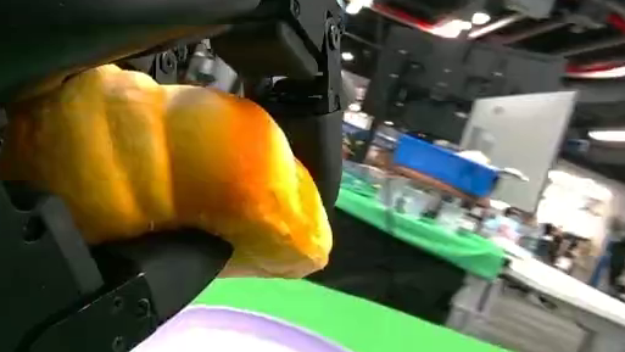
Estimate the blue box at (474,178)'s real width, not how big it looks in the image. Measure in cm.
7.4 centimeters

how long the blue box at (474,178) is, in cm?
23.8 centimeters

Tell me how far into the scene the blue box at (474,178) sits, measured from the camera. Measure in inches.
45.0 inches

